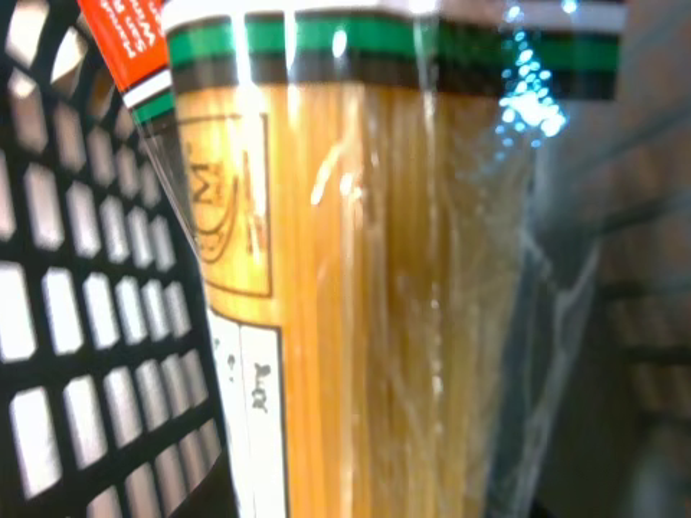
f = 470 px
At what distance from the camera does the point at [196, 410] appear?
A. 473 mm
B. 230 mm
B
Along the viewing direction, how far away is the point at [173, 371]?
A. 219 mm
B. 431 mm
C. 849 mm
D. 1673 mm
A
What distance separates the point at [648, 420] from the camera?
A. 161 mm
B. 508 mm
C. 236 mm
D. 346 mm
C
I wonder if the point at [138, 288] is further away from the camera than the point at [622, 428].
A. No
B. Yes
A
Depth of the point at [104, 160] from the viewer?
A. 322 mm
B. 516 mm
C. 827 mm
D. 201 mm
D
